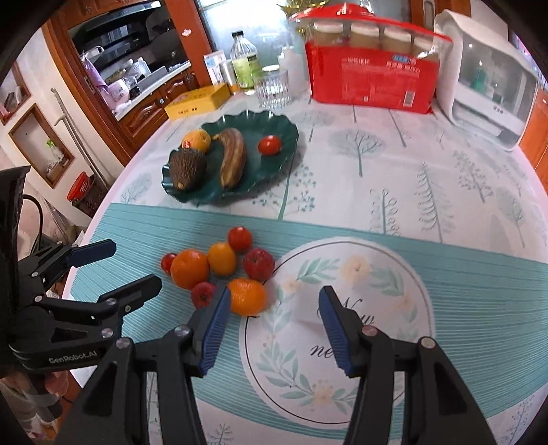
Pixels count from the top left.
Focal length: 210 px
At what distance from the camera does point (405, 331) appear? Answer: 0.163 m
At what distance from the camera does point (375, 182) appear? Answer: 0.258 m
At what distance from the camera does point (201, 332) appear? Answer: 0.075 m
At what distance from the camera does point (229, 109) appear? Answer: 0.455 m
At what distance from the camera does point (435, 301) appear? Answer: 0.169 m
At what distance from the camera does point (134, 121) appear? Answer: 0.996 m
